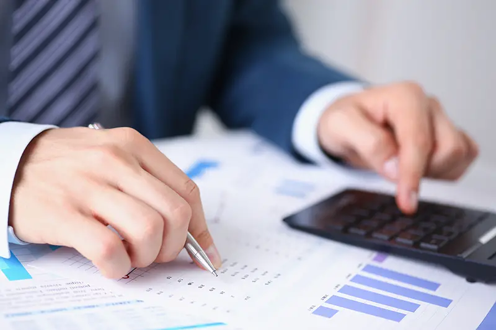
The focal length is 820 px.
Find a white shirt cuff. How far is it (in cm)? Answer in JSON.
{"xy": [313, 117], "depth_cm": 70.7}
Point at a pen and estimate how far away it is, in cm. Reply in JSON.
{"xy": [190, 238], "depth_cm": 46.7}
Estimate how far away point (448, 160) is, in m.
0.623
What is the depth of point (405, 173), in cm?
58.7
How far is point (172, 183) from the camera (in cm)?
46.8
